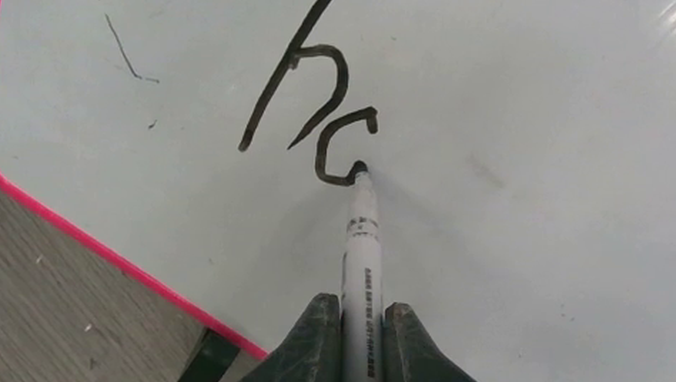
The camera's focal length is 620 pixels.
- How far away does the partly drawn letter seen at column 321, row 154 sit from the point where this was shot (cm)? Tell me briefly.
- About 19.2 centimetres from the camera.
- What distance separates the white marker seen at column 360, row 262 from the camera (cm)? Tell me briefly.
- Around 15.0 centimetres.
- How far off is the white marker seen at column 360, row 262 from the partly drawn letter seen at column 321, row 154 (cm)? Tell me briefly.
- That's roughly 5.1 centimetres.
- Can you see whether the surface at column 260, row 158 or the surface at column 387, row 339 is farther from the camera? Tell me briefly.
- The surface at column 260, row 158 lies farther out.
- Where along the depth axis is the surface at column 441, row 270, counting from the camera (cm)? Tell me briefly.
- 19.9 centimetres, roughly.
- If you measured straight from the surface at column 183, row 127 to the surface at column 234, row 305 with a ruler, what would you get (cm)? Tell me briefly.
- approx 7.3 centimetres
